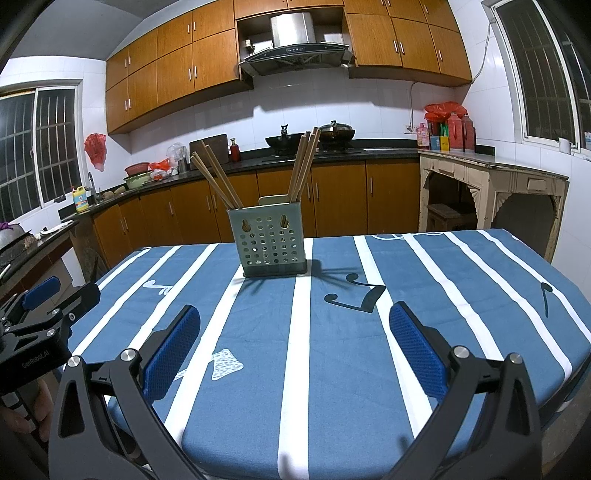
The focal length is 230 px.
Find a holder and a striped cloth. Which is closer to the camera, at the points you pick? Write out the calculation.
Holder: at (267, 232), depth ≈ 40.9 cm
Striped cloth: at (290, 384), depth ≈ 22.2 cm
Comparison: 22.2 < 40.9
Closer: striped cloth
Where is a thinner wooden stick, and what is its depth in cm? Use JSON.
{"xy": [302, 147], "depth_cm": 32.2}
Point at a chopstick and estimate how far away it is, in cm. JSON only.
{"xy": [198, 162], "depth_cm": 32.2}
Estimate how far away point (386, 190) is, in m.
1.496
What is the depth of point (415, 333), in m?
0.077
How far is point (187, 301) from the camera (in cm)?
38.4
